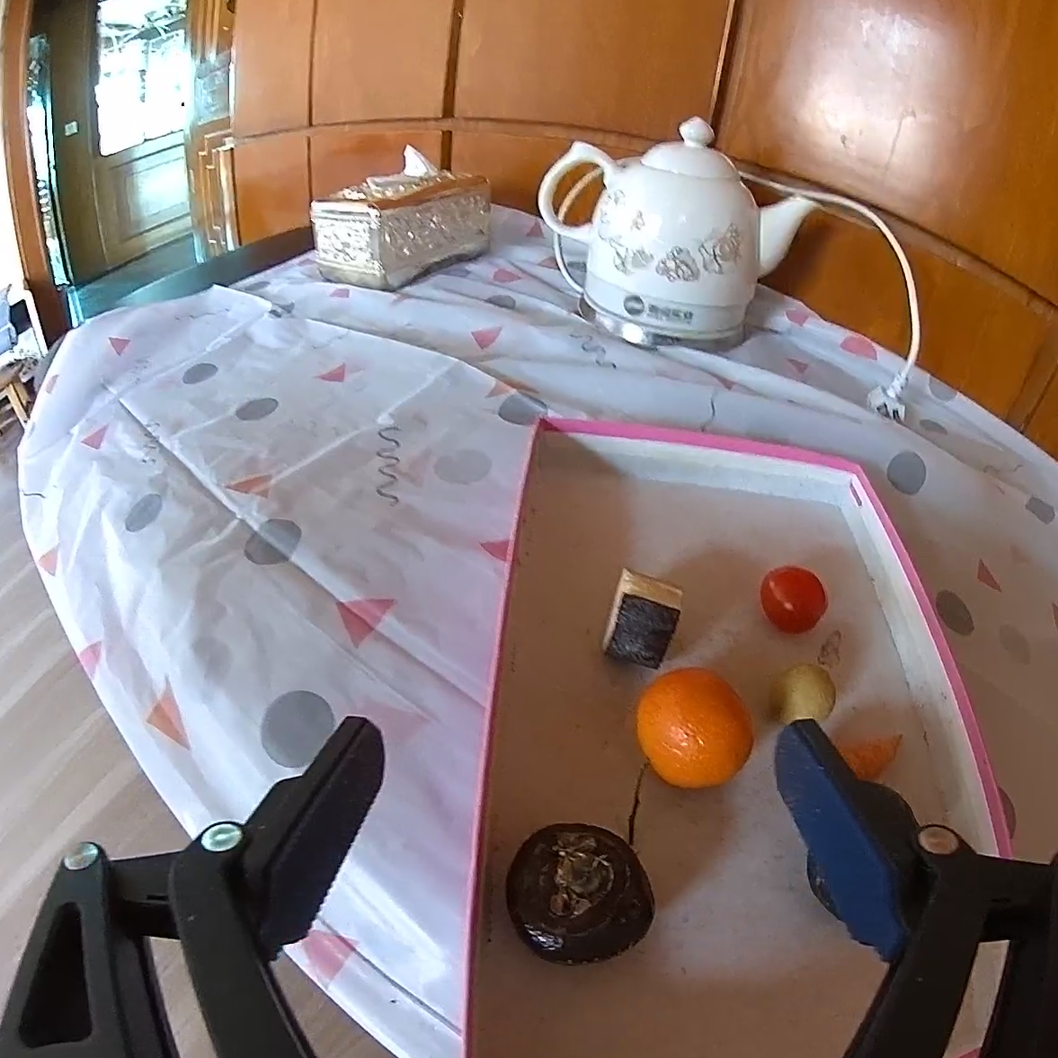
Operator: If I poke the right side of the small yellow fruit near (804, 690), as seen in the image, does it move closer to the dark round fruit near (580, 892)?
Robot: yes
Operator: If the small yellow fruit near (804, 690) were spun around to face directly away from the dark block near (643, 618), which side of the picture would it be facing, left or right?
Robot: right
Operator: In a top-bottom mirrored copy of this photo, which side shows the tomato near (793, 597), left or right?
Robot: right
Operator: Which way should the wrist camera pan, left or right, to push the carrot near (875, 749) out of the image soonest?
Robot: left
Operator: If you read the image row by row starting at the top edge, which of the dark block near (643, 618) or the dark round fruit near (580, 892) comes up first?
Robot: the dark block
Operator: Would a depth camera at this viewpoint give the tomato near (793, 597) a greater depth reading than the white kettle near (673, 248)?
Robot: no
